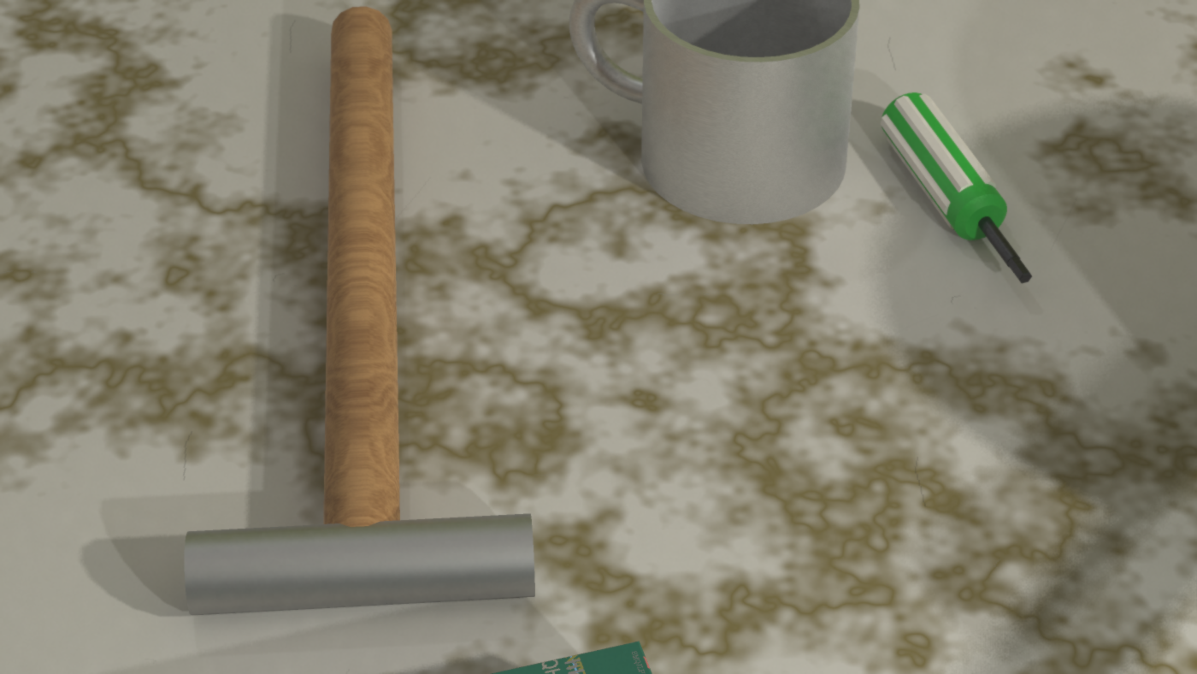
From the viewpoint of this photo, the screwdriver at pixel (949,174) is 92.6 cm away.
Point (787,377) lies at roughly 87.4 cm from the camera.
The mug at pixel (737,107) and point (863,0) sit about 17.3 cm from each other.
